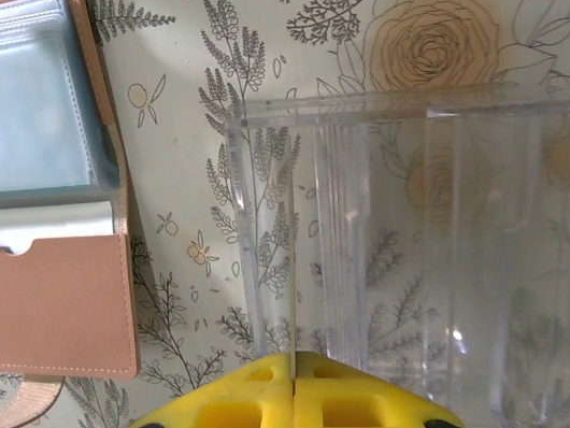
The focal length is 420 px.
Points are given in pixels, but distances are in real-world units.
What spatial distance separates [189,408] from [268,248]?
0.311 ft

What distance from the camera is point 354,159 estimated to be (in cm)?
14.4

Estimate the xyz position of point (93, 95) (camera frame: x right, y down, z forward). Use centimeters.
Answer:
(-7.0, -4.3, 15.3)

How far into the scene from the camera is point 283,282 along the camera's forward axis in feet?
0.532

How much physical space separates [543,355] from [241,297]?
0.378 ft

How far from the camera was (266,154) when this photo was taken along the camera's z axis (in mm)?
150

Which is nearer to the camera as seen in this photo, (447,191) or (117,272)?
(447,191)

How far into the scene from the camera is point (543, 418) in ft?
0.521

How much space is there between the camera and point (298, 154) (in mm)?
148

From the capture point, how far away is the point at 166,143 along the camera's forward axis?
159mm

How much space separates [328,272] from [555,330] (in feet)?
0.272

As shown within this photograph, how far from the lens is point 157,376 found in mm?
196

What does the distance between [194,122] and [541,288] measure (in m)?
0.137

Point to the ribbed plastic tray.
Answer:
[424, 245]

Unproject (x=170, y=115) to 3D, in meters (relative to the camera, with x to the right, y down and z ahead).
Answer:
(-0.042, -0.036, 0.155)

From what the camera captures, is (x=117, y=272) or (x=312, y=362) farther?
(x=117, y=272)

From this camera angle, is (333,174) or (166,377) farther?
(166,377)

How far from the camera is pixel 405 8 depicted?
5.03 inches
